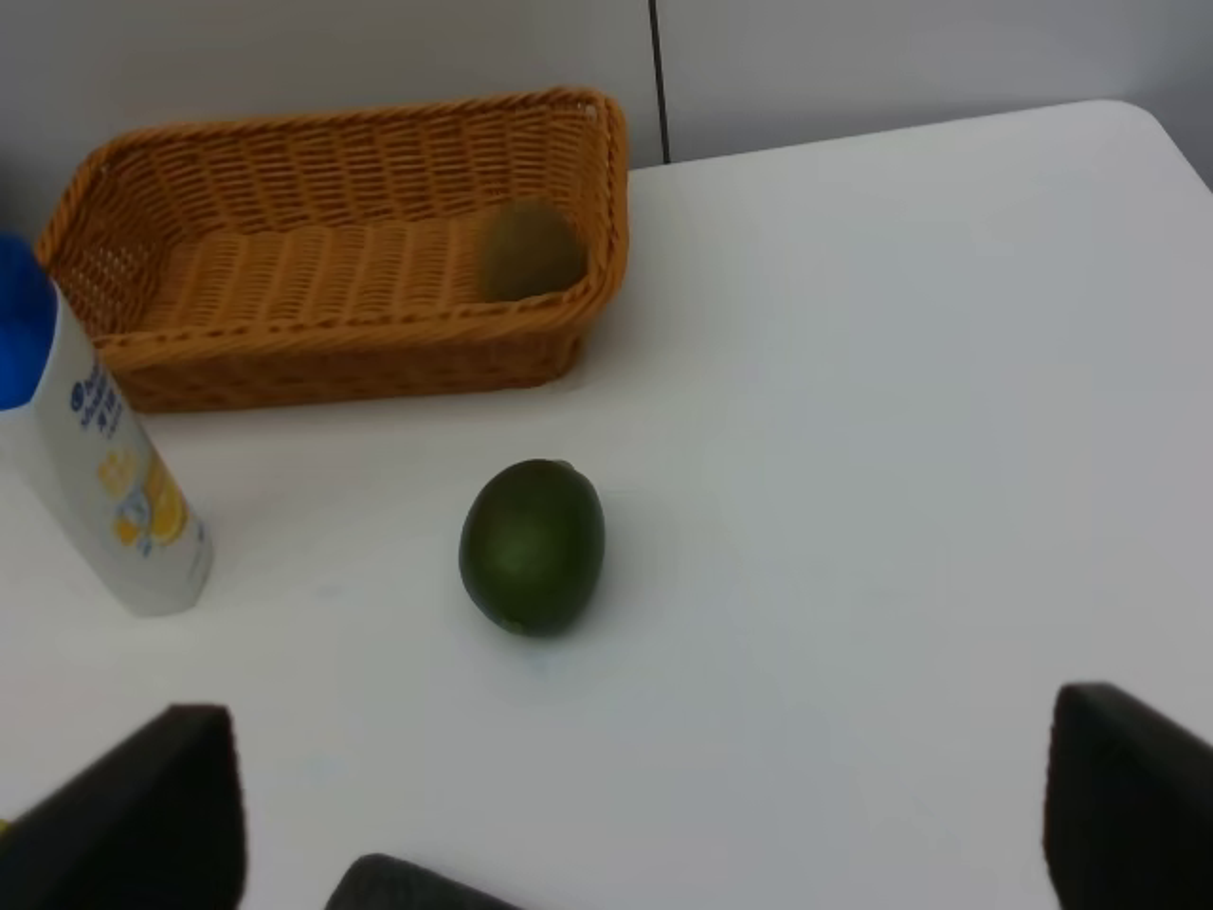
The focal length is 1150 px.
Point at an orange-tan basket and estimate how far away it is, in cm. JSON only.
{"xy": [251, 264], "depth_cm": 63.8}
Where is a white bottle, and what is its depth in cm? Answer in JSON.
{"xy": [78, 444], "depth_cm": 40.4}
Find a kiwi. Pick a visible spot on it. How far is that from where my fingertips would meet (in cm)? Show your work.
Where the fingertips would meet: at (634, 744), depth ≈ 12.0 cm
Kiwi: at (533, 254), depth ≈ 52.9 cm
Forward = object depth − fingertip depth = 52.9 − 12.0 = 40.9 cm
Right of the fingertips ≈ -3.8 cm
Down from the fingertips ≈ -12.3 cm
Straight-line distance = √(forward² + right² + down²) = √(40.9² + (-3.8)² + (-12.3)²) = 42.9 cm
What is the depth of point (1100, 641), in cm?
43.2
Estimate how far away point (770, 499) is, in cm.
49.3
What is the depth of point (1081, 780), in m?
0.12
